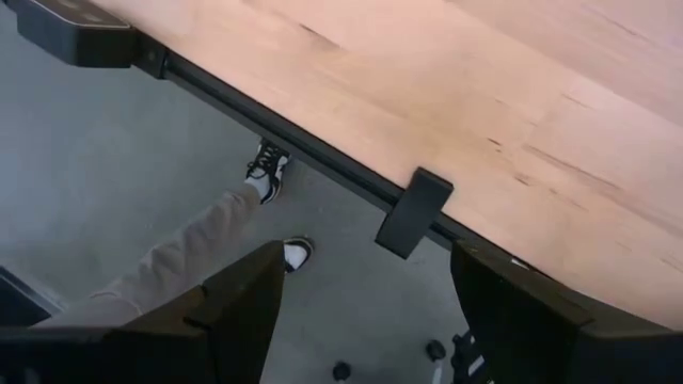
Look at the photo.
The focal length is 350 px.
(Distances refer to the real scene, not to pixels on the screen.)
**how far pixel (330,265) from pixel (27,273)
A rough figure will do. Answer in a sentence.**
The vector from pixel (330,265) to pixel (27,273) has a length of 170 cm.

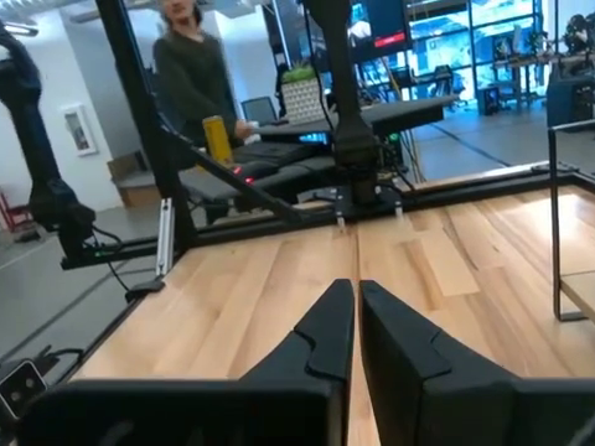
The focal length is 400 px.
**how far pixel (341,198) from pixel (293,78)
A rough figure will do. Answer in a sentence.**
The vector from pixel (341,198) to pixel (293,78) has a length of 58 cm.

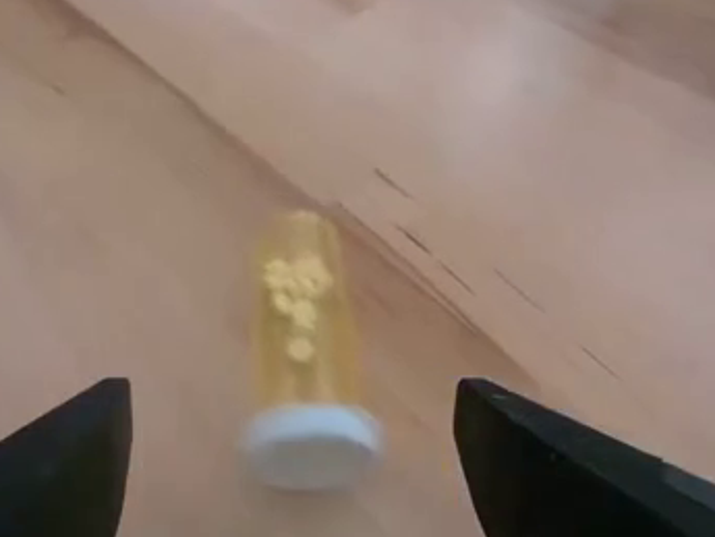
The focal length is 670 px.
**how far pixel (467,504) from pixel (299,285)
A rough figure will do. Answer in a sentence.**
The vector from pixel (467,504) to pixel (299,285) has a length of 6 cm.

